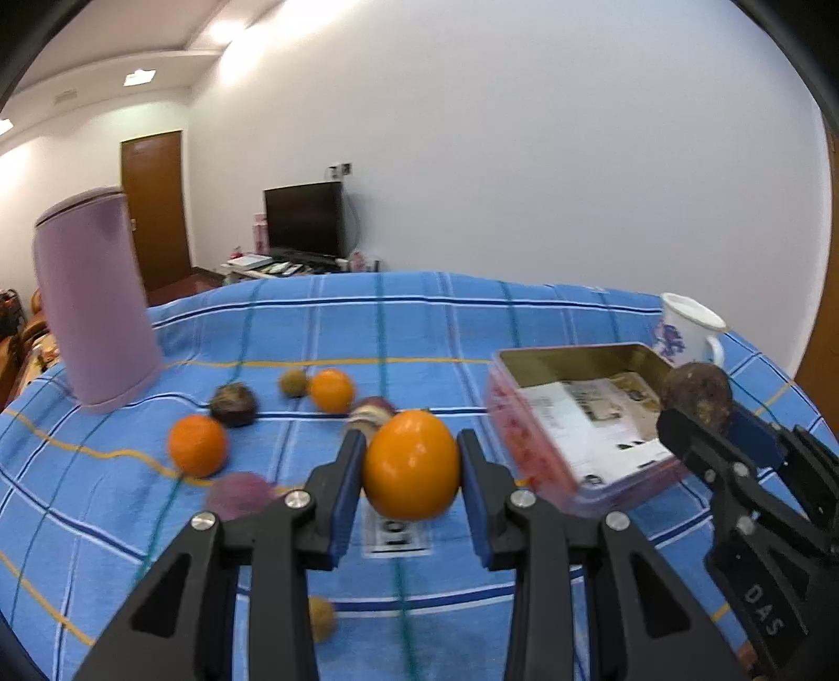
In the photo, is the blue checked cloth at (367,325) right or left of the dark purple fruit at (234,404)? Right
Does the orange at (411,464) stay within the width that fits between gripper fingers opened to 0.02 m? No
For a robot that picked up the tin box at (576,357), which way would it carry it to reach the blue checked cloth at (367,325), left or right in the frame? Left
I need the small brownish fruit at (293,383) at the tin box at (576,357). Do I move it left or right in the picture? Right
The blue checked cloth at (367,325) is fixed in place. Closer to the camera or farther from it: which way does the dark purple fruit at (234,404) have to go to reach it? Farther
